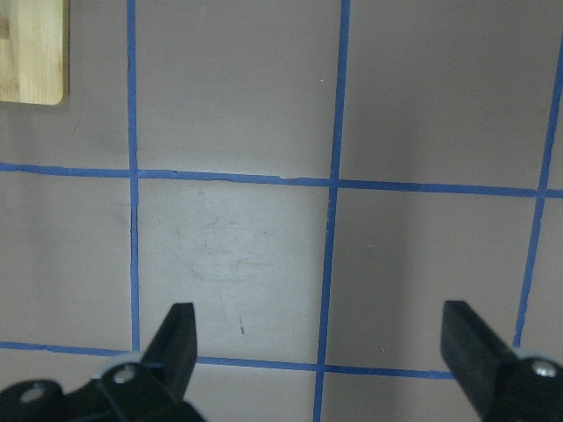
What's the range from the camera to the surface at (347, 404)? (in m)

Depth: 0.53 meters.

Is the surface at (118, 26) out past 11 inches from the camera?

yes

